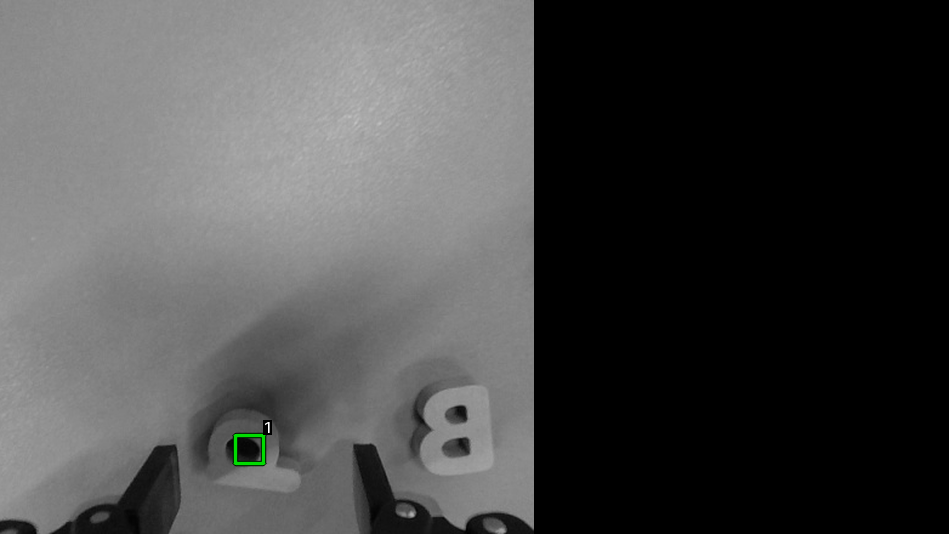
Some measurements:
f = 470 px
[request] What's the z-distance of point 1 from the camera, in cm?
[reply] Roughly 16 cm
